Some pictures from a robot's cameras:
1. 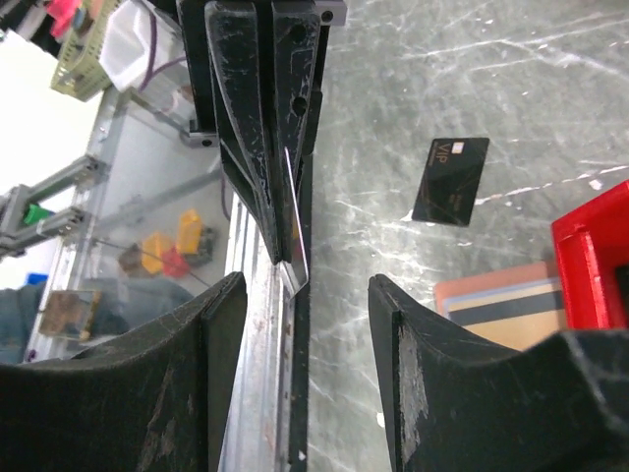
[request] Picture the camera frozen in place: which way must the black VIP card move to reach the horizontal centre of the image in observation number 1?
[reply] left
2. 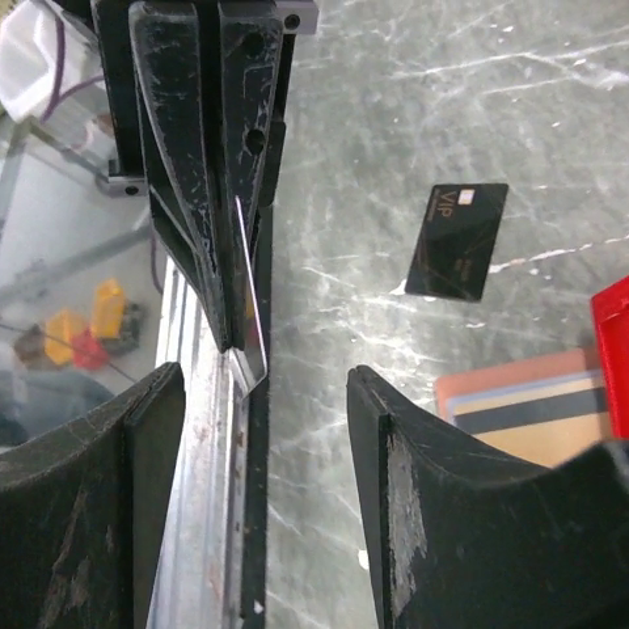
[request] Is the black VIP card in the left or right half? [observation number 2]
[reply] right
